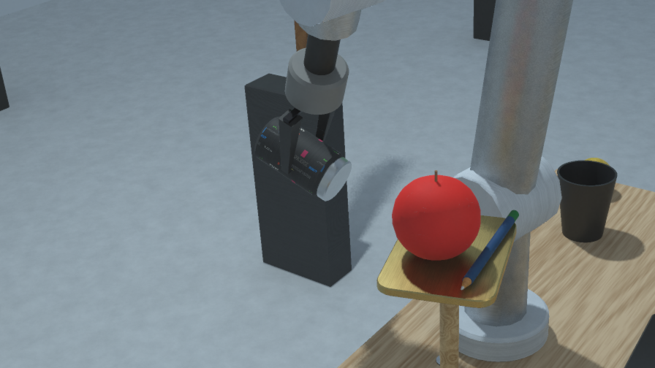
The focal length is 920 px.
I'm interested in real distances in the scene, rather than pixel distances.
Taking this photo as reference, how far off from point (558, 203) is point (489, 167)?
0.376 feet

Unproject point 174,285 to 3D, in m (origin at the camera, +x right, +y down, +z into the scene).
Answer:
(-0.459, 0.306, 2.761)

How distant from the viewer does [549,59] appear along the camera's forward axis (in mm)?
924

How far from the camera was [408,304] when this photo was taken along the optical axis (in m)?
1.204

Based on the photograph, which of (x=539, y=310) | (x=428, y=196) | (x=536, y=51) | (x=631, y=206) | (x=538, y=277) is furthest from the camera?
(x=631, y=206)

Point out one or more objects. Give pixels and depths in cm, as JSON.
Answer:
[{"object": "jar", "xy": [308, 161], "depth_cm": 127.1}, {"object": "cup", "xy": [585, 200], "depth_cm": 127.4}, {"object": "pen", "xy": [489, 249], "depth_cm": 83.4}]

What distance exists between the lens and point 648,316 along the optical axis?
3.777ft

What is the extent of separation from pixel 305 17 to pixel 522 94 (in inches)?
10.32

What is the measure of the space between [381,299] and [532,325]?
1.555m

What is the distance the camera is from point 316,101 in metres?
1.164

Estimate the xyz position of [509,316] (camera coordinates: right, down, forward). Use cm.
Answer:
(21.5, 15.7, 108.8)

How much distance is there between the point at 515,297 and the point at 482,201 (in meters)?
0.148

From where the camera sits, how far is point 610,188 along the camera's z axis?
4.179 ft

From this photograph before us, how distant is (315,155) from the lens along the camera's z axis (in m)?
1.273

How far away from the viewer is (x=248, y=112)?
8.564 ft

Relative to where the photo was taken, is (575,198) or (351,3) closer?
(351,3)

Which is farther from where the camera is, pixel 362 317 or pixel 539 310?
pixel 362 317

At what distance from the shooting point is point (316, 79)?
1154 mm
